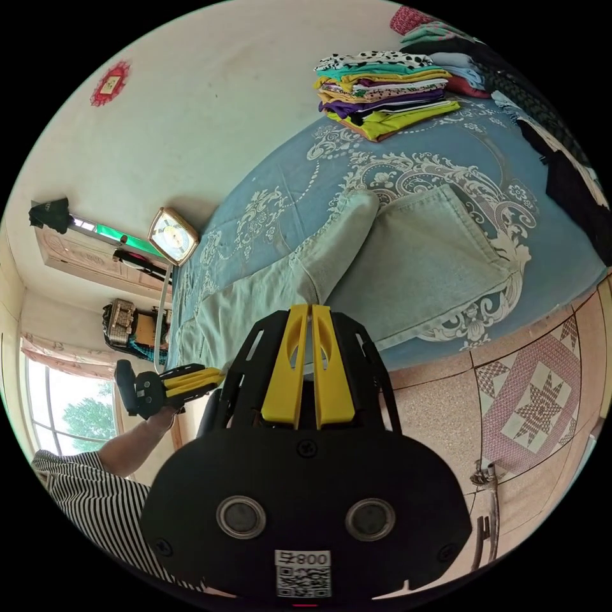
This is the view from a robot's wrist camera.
From the lens, point (199, 331) is about 663 mm away.
Along the camera's viewing axis, point (350, 154) is 401 mm out.
By my estimate, point (446, 259) is 210 mm from the camera.
The camera sees point (252, 381) at a depth of 70 mm.
